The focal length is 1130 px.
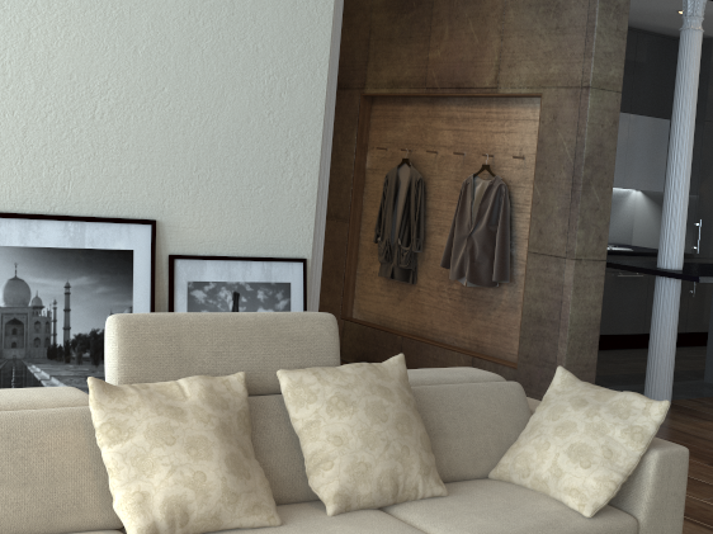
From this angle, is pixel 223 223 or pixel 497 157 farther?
pixel 497 157

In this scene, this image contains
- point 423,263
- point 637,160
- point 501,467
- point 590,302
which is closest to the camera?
point 501,467

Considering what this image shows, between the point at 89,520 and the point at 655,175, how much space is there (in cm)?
848

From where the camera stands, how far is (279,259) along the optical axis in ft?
17.6

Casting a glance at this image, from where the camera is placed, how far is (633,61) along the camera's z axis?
10.4 metres

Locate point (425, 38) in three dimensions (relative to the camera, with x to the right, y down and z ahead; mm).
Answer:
(477, -1585, 7723)

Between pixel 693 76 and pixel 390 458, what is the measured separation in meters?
4.89

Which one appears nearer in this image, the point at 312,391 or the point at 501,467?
the point at 312,391

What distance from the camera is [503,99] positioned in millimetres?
7193

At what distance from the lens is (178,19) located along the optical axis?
497 cm

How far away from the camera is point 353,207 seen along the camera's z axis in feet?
27.7

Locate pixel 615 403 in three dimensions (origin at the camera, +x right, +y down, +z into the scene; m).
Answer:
(0.90, 0.48, 3.88)

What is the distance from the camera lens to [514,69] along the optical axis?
22.8ft

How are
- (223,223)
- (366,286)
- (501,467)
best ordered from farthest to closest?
1. (366,286)
2. (223,223)
3. (501,467)

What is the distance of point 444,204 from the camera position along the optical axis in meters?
7.68

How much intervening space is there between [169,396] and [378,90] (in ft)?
16.9

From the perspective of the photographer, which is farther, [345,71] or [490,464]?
[345,71]

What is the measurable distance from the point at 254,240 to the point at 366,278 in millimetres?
3185

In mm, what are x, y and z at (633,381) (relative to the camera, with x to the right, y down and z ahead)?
(2124, 879, 8548)

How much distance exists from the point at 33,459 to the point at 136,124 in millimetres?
2086

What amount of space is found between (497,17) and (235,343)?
4128mm

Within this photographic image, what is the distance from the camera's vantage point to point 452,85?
747cm

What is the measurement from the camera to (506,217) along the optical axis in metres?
7.04
